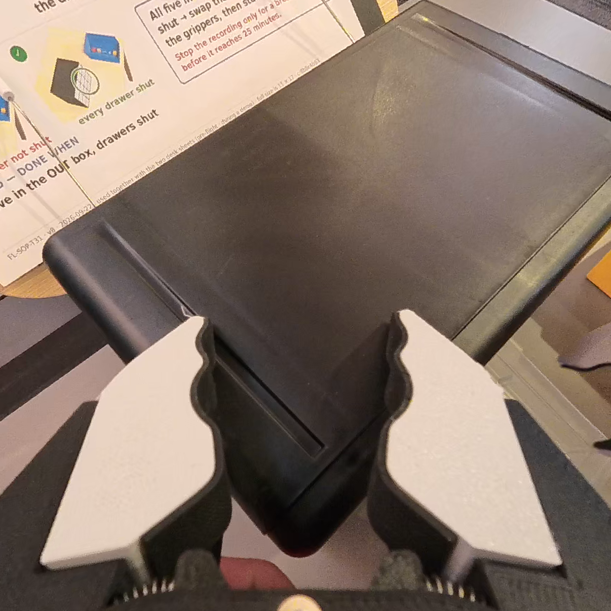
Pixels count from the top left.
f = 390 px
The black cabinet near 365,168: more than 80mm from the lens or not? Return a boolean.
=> true
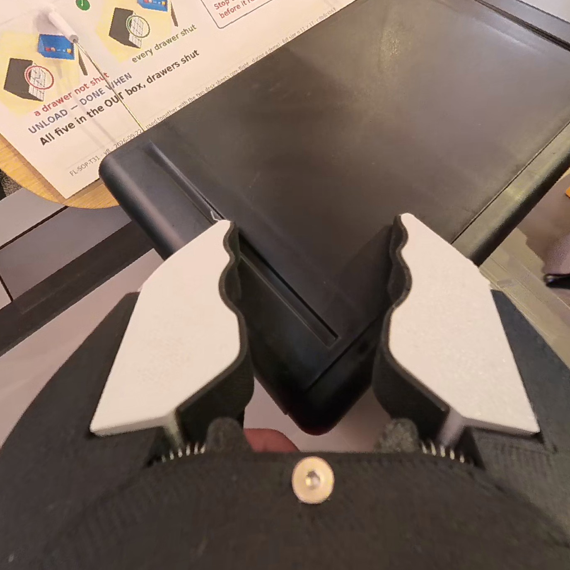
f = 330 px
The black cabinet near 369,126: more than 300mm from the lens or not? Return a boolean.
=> false
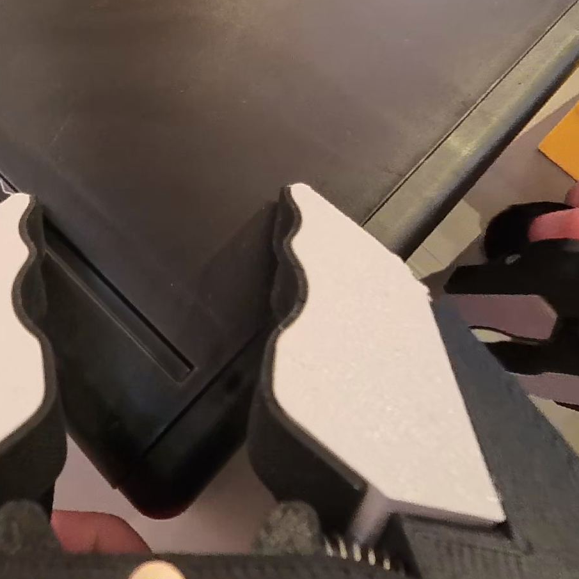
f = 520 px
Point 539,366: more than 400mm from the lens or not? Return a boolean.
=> false
